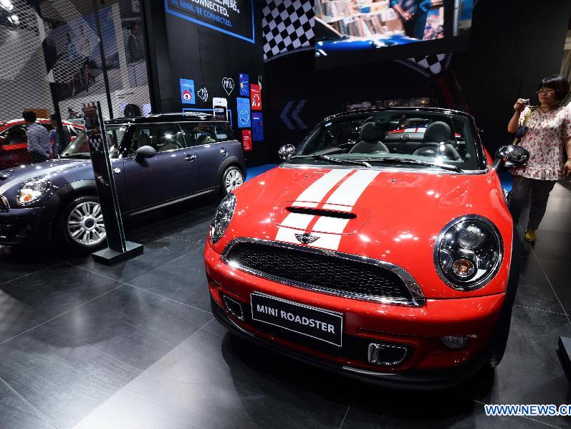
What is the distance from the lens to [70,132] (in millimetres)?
5685

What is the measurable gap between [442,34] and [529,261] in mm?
5592

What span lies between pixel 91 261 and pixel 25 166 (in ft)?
4.13

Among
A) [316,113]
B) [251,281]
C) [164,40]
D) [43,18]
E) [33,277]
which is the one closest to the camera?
[251,281]

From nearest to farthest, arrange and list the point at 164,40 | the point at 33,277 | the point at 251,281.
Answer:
the point at 251,281 → the point at 33,277 → the point at 164,40

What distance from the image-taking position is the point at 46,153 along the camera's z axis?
5.05m

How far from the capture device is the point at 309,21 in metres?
7.83

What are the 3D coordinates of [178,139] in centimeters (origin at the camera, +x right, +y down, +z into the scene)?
(-133, -93, 393)

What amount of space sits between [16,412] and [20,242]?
1823 millimetres

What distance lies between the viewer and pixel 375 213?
1.27m

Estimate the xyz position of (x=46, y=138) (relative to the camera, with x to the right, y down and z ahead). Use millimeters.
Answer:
(-3863, -1230, 5041)

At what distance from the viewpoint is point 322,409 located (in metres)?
1.32

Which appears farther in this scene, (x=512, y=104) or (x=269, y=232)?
(x=512, y=104)

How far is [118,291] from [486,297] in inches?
89.2

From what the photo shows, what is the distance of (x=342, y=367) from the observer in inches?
46.5

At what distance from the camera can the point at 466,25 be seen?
629cm

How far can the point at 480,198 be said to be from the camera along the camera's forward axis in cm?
136

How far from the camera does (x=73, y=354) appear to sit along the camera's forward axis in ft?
5.49

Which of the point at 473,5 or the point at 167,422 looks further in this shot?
the point at 473,5

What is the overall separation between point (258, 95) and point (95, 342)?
7570 mm

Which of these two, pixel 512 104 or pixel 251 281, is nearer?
pixel 251 281

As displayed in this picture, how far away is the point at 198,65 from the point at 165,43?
831mm

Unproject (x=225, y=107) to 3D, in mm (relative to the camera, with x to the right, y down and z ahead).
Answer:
(-1363, -2396, 7177)
